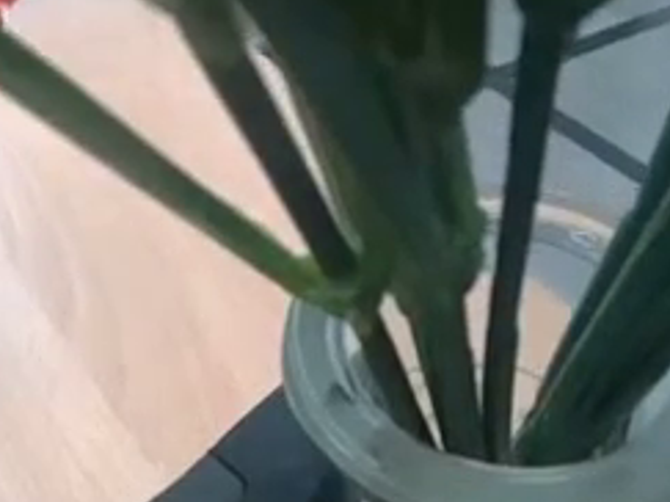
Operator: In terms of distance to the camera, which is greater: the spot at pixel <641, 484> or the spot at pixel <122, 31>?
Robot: The spot at pixel <122, 31>
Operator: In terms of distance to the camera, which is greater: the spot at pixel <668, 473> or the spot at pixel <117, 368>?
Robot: The spot at pixel <117, 368>
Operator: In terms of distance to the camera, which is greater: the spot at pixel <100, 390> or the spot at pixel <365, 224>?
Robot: The spot at pixel <100, 390>
